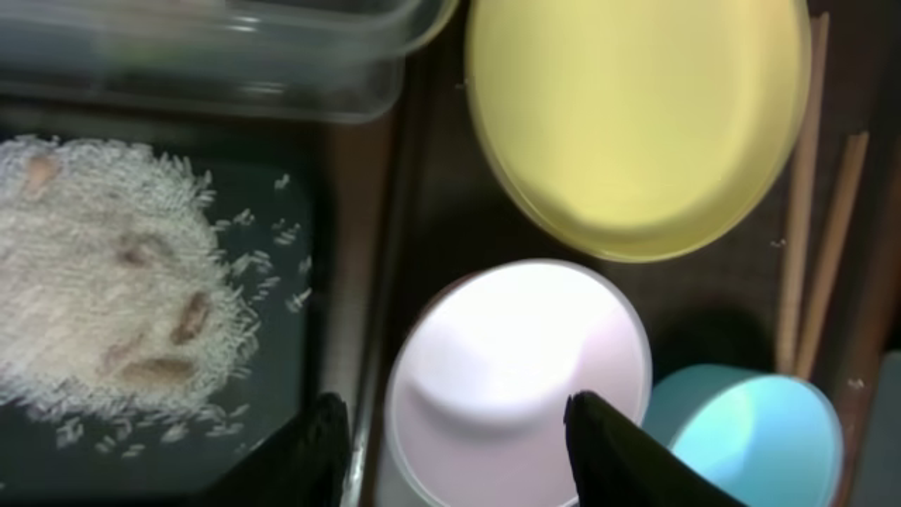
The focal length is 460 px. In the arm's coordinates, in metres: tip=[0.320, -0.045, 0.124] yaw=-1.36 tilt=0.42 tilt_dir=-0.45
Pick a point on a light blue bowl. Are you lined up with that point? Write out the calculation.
Light blue bowl: at (746, 423)
Spot straight below the gripper: (380, 291)
Error right in the image ~ 0.223 m
Error up in the image ~ -0.093 m
Image right, in the arm's axes = (cos(yaw), sin(yaw)) = (cos(-1.36), sin(-1.36)) = (0.209, -0.978)
Image up, in the arm's axes = (-sin(yaw), cos(yaw)) = (0.978, 0.209)
Move = error right * image right + error up * image up = 0.223 * (0.209, -0.978) + (-0.093) * (0.978, 0.209) = (-0.044, -0.238) m
Goal = tip + move = (0.320, -0.045) + (-0.044, -0.238) = (0.276, -0.283) m
Distance to move = sqrt((-0.044)**2 + (-0.238)**2) = 0.242 m
Lined up (within 0.02 m)? 0.242 >= 0.02, so no
